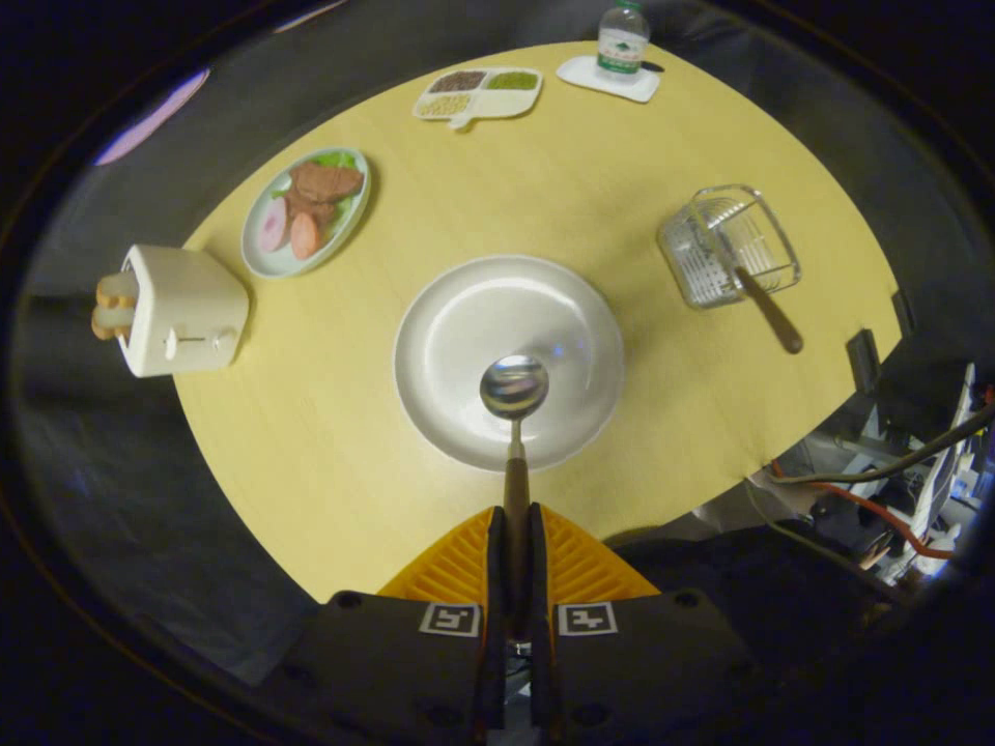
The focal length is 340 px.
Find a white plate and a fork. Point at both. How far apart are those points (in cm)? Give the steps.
White plate: at (464, 311), depth ≈ 30.9 cm
Fork: at (770, 310), depth ≈ 17.6 cm
Gap across the image ≈ 22.0 cm
Depth gap = 30.9 - 17.6 = 13.3 cm
Total distance = sqrt(gap across the image^2 + depth gap^2) = sqrt(22.0^2 + 13.3^2) = 25.7 cm
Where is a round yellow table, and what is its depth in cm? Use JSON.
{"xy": [599, 176], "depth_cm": 29.7}
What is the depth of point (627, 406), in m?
0.31
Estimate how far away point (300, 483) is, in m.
0.37
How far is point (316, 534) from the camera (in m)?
0.38
